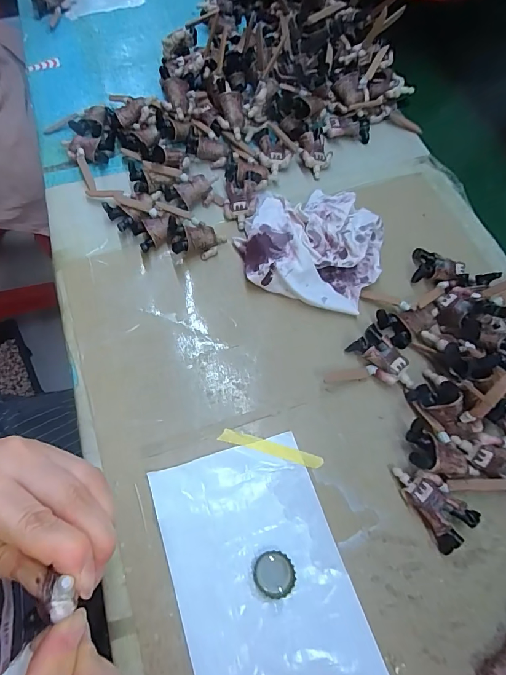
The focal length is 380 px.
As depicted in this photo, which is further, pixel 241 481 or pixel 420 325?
pixel 420 325

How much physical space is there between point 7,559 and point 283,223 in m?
0.318

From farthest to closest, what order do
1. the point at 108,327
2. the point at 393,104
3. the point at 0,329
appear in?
the point at 0,329, the point at 393,104, the point at 108,327

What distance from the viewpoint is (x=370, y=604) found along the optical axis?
0.281m

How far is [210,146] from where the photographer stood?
16.06 inches

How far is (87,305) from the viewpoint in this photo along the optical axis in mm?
336

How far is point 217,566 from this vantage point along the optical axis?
0.276 meters

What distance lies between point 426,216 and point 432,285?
0.280ft

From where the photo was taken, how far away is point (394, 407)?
1.117 ft

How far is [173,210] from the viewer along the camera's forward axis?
0.365 metres

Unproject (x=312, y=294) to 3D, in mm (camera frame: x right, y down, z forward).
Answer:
(51, -41, 360)

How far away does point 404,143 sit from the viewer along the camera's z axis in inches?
18.26

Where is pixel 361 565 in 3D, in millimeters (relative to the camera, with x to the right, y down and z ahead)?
(75, 164, 289)

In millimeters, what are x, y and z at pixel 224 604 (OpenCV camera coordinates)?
(-23, 185, 267)

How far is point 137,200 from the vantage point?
0.369 metres

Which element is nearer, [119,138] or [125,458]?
[125,458]

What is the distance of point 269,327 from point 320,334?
1.84 inches

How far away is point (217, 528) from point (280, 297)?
20.6 cm

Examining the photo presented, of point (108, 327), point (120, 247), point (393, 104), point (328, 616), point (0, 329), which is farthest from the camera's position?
point (0, 329)

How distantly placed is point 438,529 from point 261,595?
0.134m

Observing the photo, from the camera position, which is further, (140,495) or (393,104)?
(393,104)

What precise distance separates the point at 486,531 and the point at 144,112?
19.79 inches

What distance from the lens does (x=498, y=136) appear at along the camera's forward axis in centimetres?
114.0
